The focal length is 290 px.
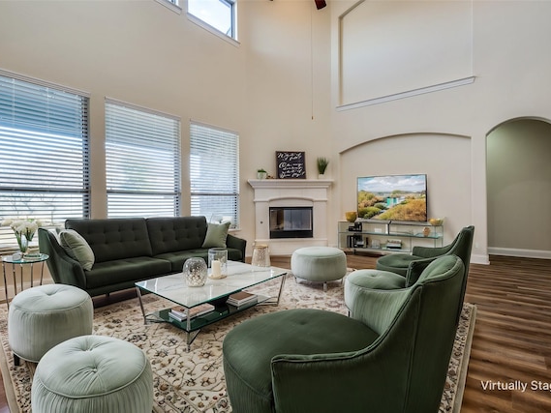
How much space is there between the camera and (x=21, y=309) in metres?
1.97

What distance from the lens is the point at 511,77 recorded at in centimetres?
478

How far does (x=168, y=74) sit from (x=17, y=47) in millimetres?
1907

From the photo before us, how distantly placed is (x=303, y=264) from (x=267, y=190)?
276 cm

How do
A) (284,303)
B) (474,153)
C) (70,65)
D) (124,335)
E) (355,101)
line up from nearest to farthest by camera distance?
(124,335)
(284,303)
(70,65)
(474,153)
(355,101)

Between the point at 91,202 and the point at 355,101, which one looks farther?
the point at 355,101

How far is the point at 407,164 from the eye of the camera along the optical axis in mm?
5814

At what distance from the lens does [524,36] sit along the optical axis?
185 inches

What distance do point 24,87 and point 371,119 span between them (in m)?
5.65

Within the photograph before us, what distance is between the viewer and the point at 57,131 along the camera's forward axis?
374 centimetres

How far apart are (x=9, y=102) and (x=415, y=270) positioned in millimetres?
4605

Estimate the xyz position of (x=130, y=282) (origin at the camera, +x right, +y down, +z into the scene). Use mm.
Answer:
(-1589, 838, 3232)

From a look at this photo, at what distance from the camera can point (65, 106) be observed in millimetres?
3802

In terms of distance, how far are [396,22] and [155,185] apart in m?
5.73

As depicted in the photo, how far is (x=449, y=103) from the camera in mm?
5312

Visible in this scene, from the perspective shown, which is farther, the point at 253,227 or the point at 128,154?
the point at 253,227

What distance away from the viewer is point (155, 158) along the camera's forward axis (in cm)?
478

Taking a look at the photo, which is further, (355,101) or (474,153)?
(355,101)

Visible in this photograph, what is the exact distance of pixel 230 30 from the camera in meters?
6.09

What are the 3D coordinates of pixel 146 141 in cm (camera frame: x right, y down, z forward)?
(-204, -103, 467)

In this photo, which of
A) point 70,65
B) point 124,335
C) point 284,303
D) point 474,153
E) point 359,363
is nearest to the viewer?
point 359,363

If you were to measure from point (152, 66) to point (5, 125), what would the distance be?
2.16 metres

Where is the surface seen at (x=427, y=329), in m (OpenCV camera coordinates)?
(0.53, 0.43, 1.01)
